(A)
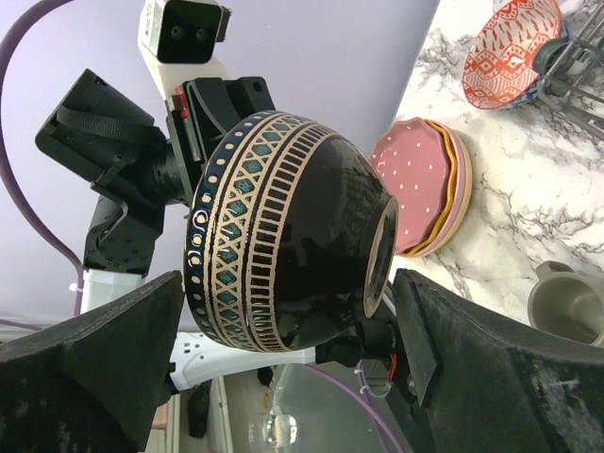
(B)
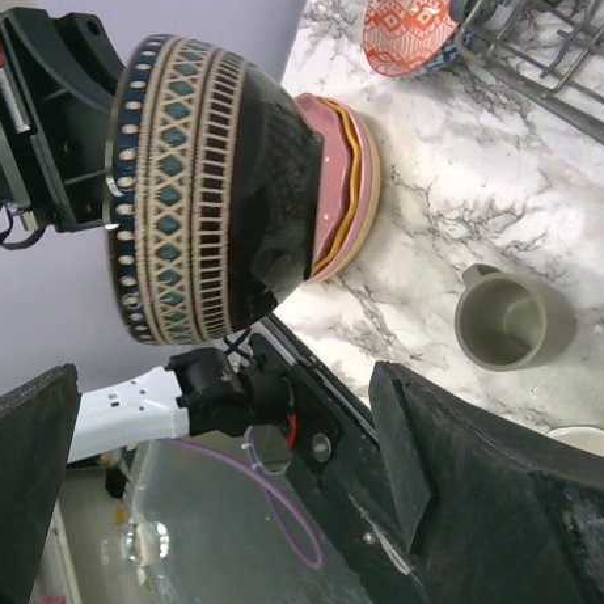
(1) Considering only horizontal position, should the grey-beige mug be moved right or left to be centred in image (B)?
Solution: left
